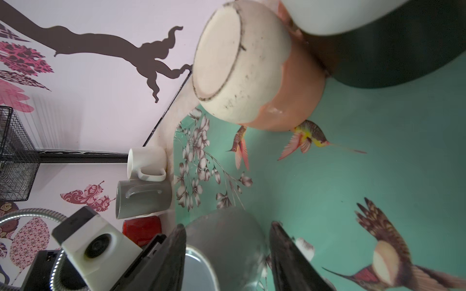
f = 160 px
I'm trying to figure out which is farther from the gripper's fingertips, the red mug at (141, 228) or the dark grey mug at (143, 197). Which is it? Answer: red mug
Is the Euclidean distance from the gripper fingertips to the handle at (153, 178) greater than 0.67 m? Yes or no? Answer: No.
